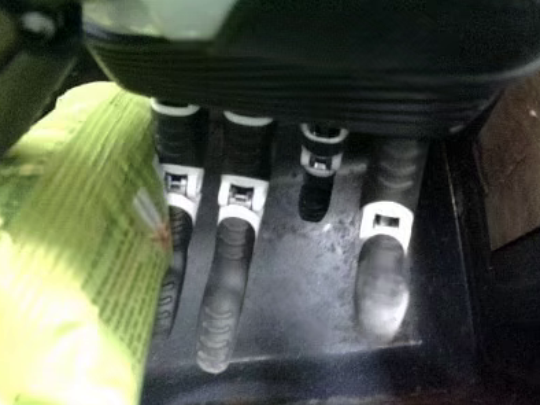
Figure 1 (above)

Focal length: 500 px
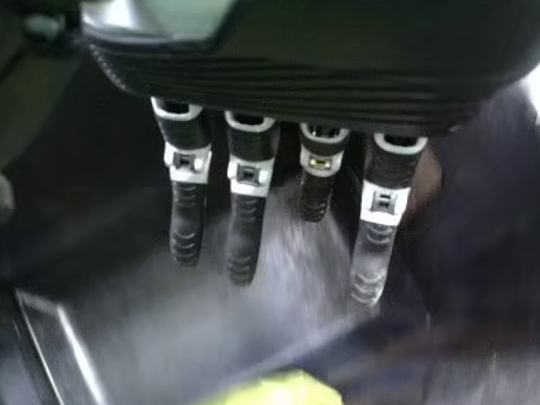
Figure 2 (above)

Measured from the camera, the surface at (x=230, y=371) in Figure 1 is 13.2 inches away.
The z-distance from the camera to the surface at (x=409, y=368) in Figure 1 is 11.9 inches.
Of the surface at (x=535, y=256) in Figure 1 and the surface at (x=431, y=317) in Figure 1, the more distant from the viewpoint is the surface at (x=431, y=317) in Figure 1.
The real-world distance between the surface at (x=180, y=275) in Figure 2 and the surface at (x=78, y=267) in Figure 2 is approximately 3.4 inches.
